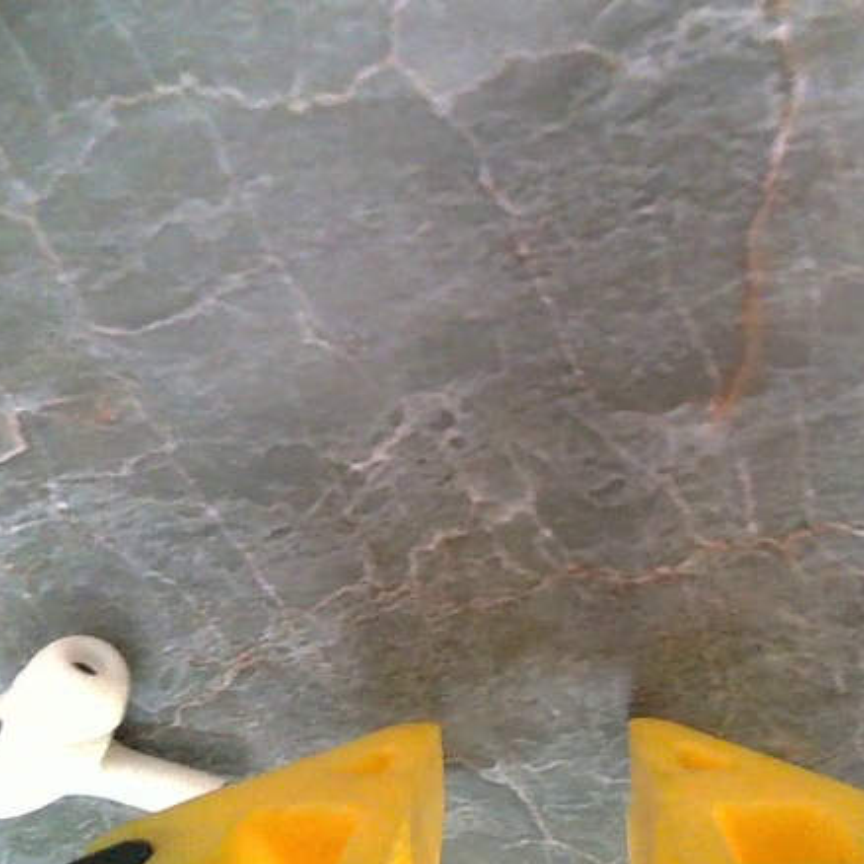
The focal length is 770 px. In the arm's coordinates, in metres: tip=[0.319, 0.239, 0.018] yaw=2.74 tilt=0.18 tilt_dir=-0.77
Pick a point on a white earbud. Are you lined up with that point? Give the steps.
White earbud: at (40, 744)
Spot straight below the gripper: (533, 750)
Gap right in the picture ≈ -0.057 m
Gap up in the picture ≈ 0.003 m
Picture right, in the arm's axes = (cos(yaw), sin(yaw)) = (cos(2.74), sin(2.74)) = (-0.920, 0.391)
Picture up, in the arm's axes = (-sin(yaw), cos(yaw)) = (-0.391, -0.920)
Move = gap right × picture right + gap up × picture up = -0.057 × (-0.920, 0.391) + 0.003 × (-0.391, -0.920) = (0.051, -0.025) m
New position = tip + move = (0.319, 0.239) + (0.051, -0.025) = (0.370, 0.214) m
Distance to move = √(0.051² + (-0.025)²) = 0.057 m
Lined up (within 0.02 m)? 0.057 ≥ 0.02, so no
